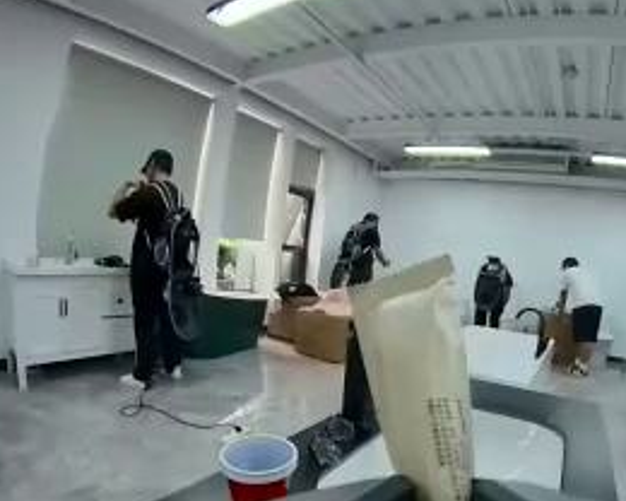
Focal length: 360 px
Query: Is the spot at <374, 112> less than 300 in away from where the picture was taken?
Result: yes
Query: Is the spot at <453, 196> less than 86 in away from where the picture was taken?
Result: no
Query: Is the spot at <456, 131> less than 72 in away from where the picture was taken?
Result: no
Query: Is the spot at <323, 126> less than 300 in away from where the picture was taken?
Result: yes
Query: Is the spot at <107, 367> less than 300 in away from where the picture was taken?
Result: yes
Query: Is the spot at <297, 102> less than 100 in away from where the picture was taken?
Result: no
